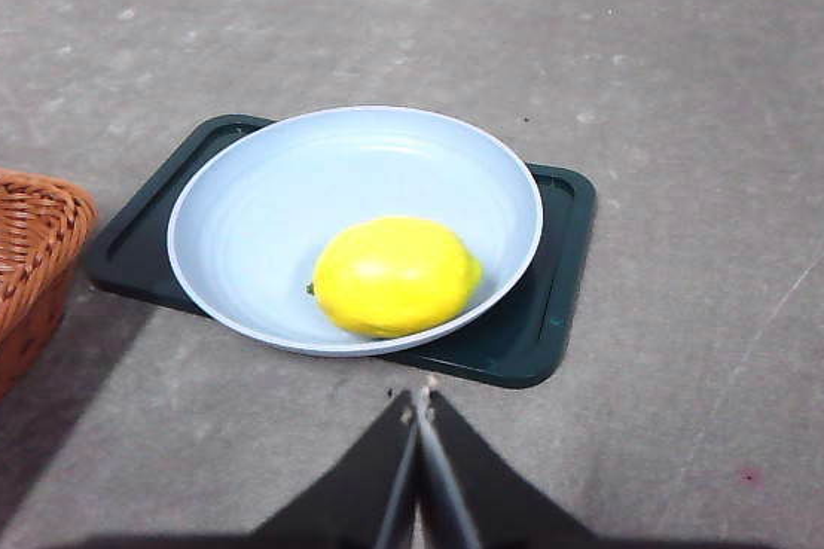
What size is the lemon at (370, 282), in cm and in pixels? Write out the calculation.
Real span ~ 7.3 cm
Opposite edges: (315, 298), (470, 254)
Span in pixels = sqrt((470 - 315)**2 + (298 - 254)**2) = 161 px
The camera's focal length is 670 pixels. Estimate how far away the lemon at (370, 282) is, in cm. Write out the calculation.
Depth = focal length * real span / span in pixels = 670 * 7.3 / 161 = 30.4 cm
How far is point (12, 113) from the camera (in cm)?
48.9
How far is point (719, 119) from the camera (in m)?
0.453
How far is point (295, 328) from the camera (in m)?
0.330
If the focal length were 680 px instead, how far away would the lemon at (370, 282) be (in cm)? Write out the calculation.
Depth = focal length * real span / span in pixels = 680 * 7.3 / 161 = 30.8 cm
